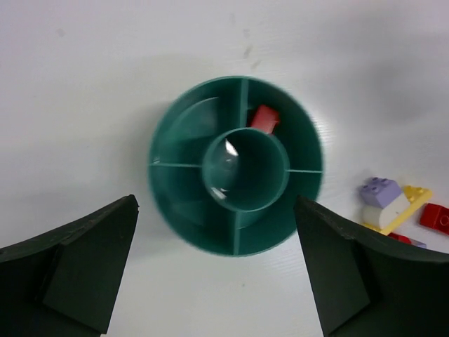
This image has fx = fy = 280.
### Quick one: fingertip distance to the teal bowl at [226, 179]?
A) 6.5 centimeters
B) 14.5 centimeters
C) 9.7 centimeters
B)

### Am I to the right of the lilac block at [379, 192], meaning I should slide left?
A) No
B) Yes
A)

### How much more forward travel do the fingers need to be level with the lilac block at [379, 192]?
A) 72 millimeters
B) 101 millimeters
B)

